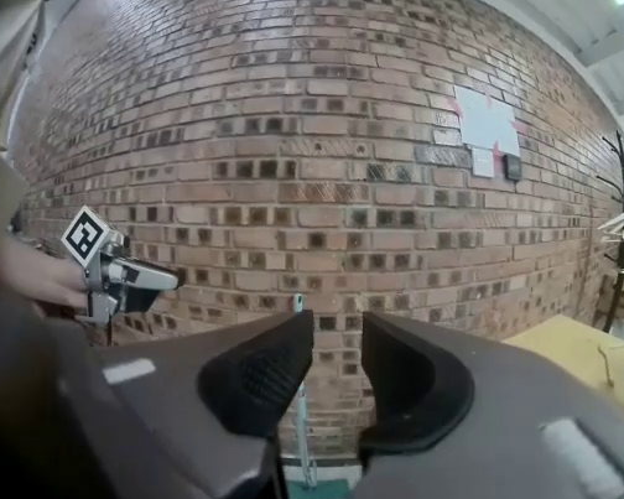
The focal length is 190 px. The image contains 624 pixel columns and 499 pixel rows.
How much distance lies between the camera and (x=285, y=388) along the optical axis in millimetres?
87

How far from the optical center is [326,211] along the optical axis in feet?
1.55

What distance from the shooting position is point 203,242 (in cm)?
51.1

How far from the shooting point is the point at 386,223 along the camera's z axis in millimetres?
466

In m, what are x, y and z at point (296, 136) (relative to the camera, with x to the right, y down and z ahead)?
(-0.048, -0.295, 0.442)

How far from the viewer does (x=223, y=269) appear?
0.52m

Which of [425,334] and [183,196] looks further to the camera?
[183,196]

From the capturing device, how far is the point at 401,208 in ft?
1.50

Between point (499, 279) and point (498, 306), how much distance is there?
11.3 centimetres

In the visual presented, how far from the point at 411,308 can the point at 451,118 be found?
606 mm

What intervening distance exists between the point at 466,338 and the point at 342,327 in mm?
505

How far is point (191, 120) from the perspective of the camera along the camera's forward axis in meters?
0.45

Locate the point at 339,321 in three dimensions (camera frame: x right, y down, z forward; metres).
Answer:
(0.076, 0.207, 0.526)

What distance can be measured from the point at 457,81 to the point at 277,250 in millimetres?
808

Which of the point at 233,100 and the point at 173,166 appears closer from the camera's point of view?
the point at 233,100

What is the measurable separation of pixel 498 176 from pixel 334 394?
928mm

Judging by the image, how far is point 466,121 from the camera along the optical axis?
0.39 m

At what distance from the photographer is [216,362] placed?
58 mm

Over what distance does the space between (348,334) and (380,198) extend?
40.1cm

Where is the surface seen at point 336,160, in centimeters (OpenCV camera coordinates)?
(5.9, -23.0, 44.6)
